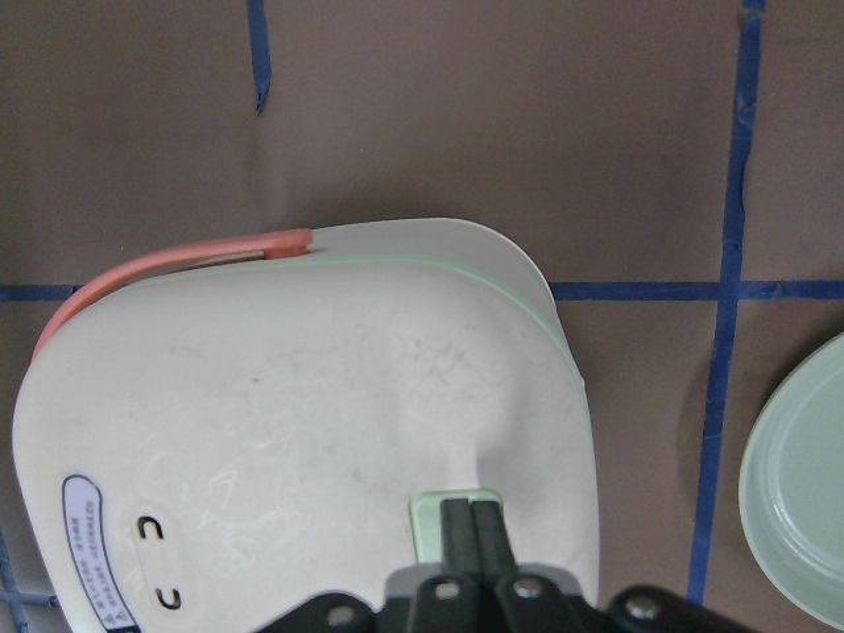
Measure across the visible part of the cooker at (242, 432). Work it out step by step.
Real size ≈ 17.6 cm
Endpoints: (12, 452), (588, 404)
Size in the image = √((588 − 12)² + (452 − 404)²) = 578 px
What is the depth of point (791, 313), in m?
0.317
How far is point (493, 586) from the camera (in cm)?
11.8
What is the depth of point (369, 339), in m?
0.161
